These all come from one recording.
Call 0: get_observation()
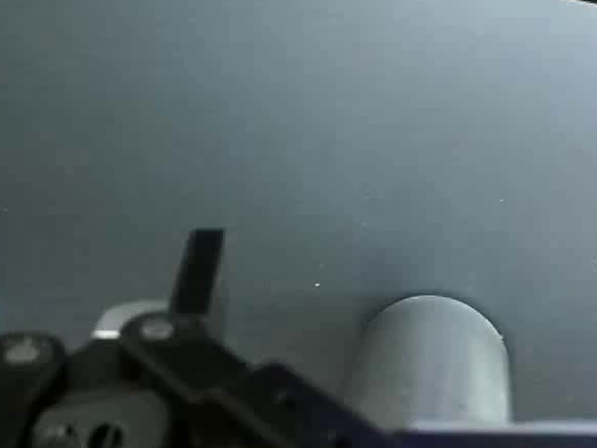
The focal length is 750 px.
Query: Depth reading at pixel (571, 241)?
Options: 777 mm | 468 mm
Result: 468 mm
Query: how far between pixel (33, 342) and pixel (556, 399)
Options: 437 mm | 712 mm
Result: 437 mm
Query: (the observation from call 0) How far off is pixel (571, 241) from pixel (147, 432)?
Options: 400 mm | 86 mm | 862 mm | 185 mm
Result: 400 mm
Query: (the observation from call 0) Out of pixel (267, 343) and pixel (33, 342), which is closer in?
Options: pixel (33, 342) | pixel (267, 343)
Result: pixel (33, 342)
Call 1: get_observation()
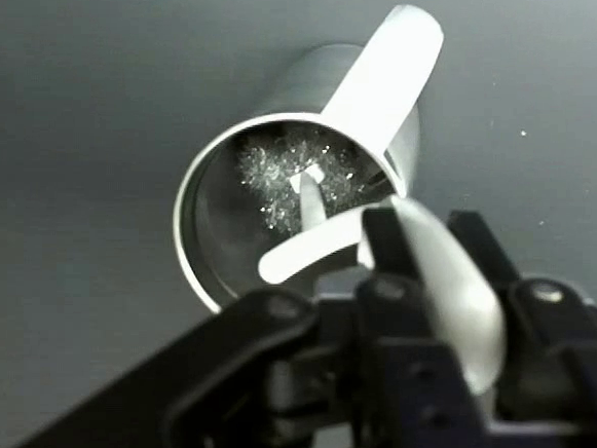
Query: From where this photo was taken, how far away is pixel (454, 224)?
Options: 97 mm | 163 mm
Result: 163 mm
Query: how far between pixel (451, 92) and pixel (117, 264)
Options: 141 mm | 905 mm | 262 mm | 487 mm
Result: 262 mm
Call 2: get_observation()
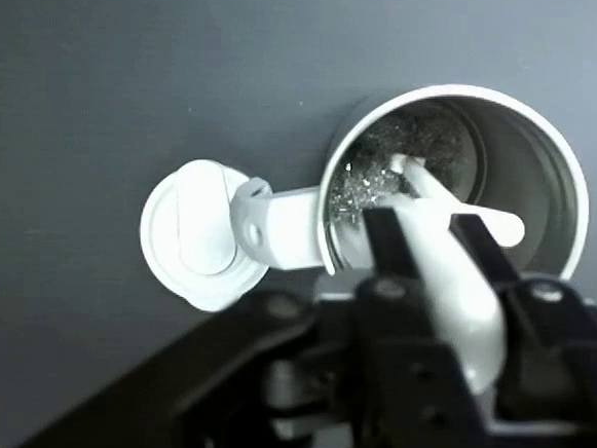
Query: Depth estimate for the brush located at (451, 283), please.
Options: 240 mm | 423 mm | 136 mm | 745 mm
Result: 136 mm
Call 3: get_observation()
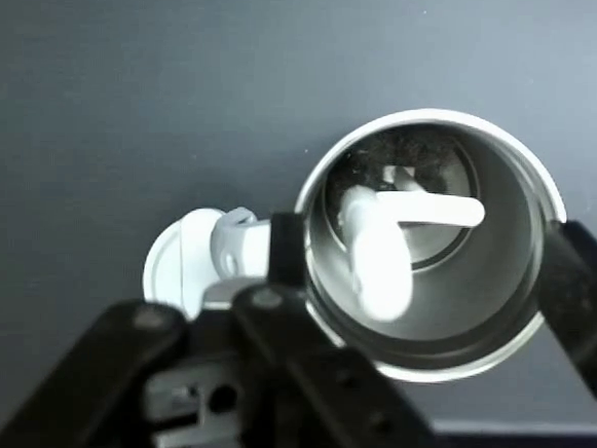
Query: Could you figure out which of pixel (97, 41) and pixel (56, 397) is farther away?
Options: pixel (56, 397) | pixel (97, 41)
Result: pixel (97, 41)
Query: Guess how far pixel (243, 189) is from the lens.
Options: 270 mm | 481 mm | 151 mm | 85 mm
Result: 481 mm
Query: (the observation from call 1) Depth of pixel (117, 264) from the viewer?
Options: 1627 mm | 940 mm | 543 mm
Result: 543 mm
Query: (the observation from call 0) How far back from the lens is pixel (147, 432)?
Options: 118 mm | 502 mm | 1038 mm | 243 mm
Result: 118 mm
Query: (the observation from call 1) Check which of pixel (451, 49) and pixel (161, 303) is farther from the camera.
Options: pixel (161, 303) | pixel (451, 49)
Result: pixel (161, 303)
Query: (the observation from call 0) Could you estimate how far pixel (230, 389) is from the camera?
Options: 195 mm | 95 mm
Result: 95 mm
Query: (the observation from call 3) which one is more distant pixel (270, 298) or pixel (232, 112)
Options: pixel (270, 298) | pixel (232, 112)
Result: pixel (232, 112)
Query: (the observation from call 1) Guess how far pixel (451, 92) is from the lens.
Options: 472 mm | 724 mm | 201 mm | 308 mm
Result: 472 mm
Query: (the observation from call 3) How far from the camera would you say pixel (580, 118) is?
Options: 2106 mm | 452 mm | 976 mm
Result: 452 mm
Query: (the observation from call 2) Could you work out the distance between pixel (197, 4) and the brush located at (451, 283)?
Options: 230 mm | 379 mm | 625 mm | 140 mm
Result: 379 mm
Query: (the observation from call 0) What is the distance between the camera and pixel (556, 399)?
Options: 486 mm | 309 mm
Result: 486 mm
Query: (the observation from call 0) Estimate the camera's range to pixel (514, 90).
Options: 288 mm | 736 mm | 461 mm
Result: 461 mm
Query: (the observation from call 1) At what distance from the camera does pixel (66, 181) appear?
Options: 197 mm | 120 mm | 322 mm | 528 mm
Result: 528 mm
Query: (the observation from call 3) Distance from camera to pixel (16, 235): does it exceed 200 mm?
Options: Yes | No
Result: Yes
